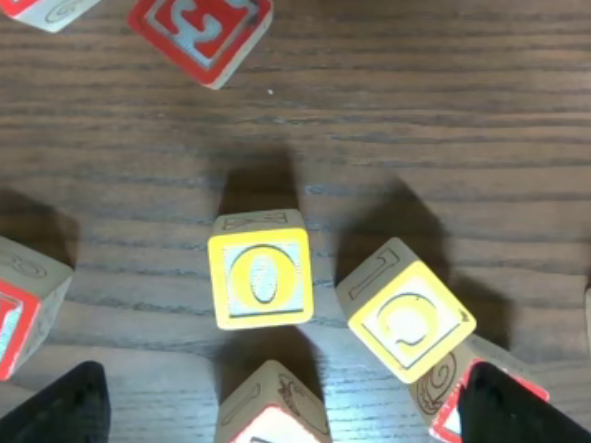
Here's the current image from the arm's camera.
Operator: If a robot told to pick up whichever of the yellow block seen at [256, 244] or the red-faced cube seen at [2, 286] is on the left grabbed the wrong one, which did it grab?
Robot: The yellow block
Operator: A person facing the same way as the camera: which side of the red-faced cube seen at [2, 286] is the yellow block seen at [256, 244] on for them, left or right?
Robot: Right
